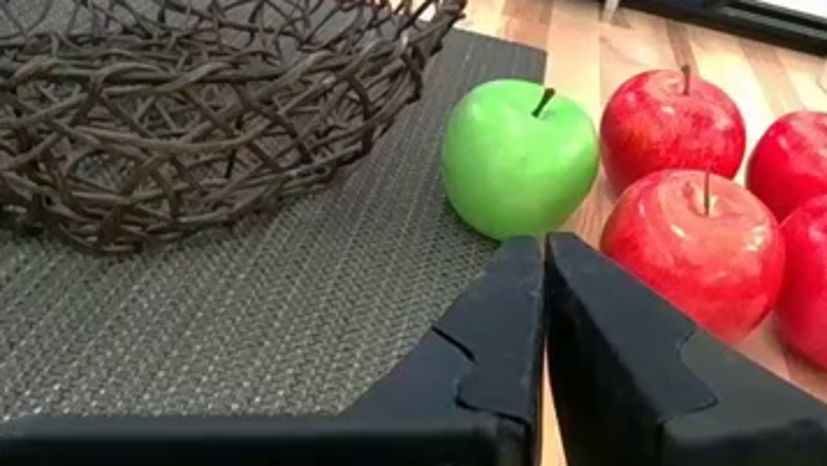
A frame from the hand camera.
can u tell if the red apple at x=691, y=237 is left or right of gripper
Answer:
Relative to my fingers, the red apple at x=691, y=237 is on my right.
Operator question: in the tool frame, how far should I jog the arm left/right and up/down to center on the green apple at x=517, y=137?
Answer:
In gripper coordinates, pointing the fingers straight at the green apple at x=517, y=137 calls for a shift of 1.1 cm to the right and 6.5 cm down.
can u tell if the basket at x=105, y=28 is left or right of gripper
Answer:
Relative to my fingers, the basket at x=105, y=28 is on my left.
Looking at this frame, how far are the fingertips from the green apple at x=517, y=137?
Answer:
Right now, the green apple at x=517, y=137 is 24.4 cm from the gripper tips.
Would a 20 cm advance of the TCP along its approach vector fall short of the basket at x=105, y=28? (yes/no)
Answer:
Yes.
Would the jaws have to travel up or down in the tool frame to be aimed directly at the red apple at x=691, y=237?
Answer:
In the gripper frame, pointing straight at the red apple at x=691, y=237 requires the gripper to move down.
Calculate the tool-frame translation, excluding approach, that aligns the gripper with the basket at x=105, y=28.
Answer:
In the gripper frame, pointing the fingers straight at the basket at x=105, y=28 calls for a shift of 24.0 cm to the left and 4.0 cm down.
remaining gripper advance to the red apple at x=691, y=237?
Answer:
The forward offset of the red apple at x=691, y=237 from the gripper's fingertips along the gripper's pointing direction is 18.0 cm.
